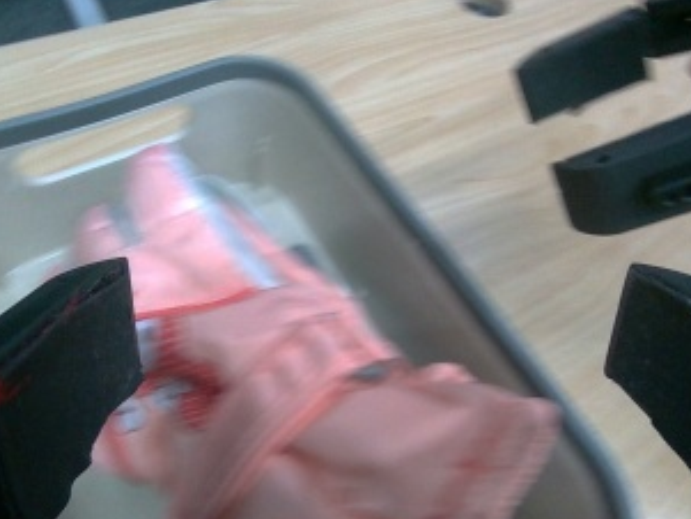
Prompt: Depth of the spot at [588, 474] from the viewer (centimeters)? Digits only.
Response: 16.9

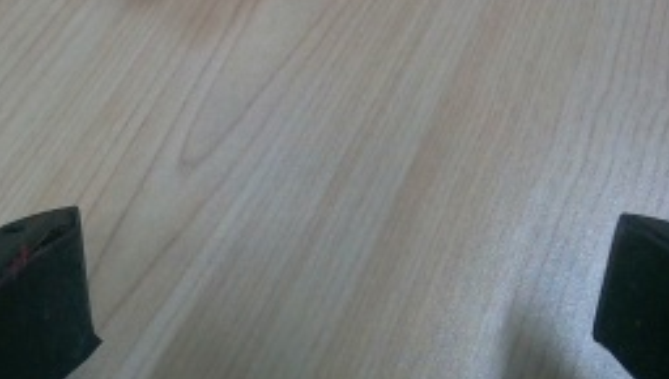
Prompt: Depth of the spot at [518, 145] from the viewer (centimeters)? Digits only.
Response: 13.1

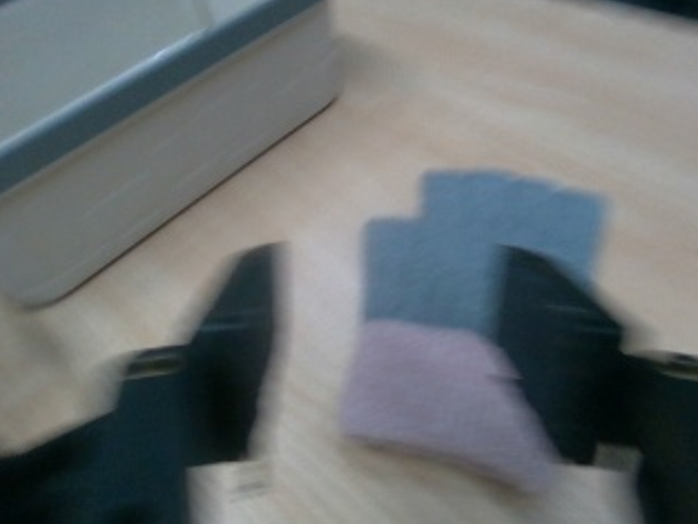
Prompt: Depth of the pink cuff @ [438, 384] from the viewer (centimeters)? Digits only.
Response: 18.6

